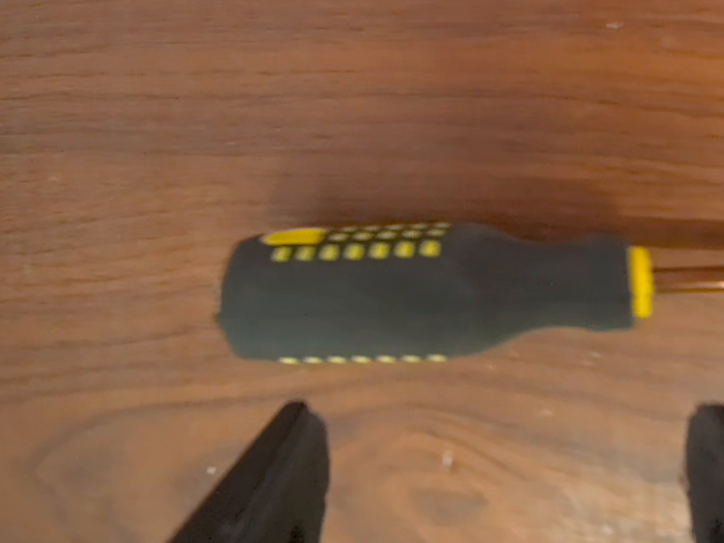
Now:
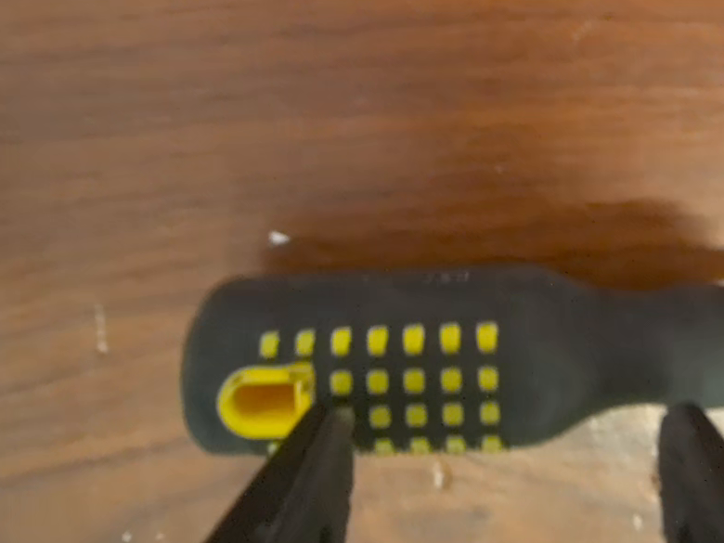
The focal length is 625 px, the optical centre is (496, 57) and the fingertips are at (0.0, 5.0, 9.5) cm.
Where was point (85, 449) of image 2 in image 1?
[192, 392]
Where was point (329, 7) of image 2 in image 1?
[400, 78]
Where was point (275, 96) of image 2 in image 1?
[356, 138]
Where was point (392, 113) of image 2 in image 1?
[437, 160]
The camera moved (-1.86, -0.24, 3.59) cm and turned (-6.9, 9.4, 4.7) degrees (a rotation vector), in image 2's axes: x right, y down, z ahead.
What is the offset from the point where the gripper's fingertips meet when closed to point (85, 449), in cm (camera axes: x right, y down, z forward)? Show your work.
Match in image 1: (192, 392)
Lens distortion: small
With the camera's turn undone = (192, 392) rotated by (6.9, -9.4, -4.7) degrees = (105, 355)
Shift in y = 355 - 449 = -94 px
Pixels from centre = 355 - 57 = 298 px
Depth = (focal length * move down - pixels from centre * move ahead) / shift = (625 * (-0.24) - 298 * 3.59) / (-94) = (-150 - 1069.82) / (-94) = -1219.82 / (-94) = 13.0 cm
Right of the camera: about -8.6 cm
Down from the camera: about 7.6 cm
From the fingertips = (right, down, depth) - fingertips = (-8.6, 7.6, 13.0) - (0.0, 5.0, 9.5) = (-8.6, 2.6, 3.5) cm
Is that point where the fingertips would close? no
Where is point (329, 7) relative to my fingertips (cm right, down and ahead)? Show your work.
Match in image 1: (400, 78)
Lens distortion: small
With the camera's turn undone = (400, 78) rotated by (6.9, -9.4, -4.7) degrees = (290, 14)
Shift in x = 290 - 329 = -39 px
Pixels from centre = 290 - 496 = -206 px
Depth = (focal length * move right - pixels from centre * move ahead) / shift = (625 * (-1.86) - (-206) * 3.59) / (-39) = (-1162.5 - (-739.54)) / (-39) = -422.96 / (-39) = 10.8 cm
Right of the camera = (x - centre x) * depth / focal length = (329 - 496) * 10.8 / 625 = -2.9 cm
Down from the camera = (y - centre y) * depth / focal length = (7 - 57) * 10.8 / 625 = -0.9 cm
From the fingertips = (right, down, depth) - fingertips = (-2.9, -0.9, 10.8) - (0.0, 5.0, 9.5) = (-2.9, -5.9, 1.3) cm
Is that point where the fingertips would close? no
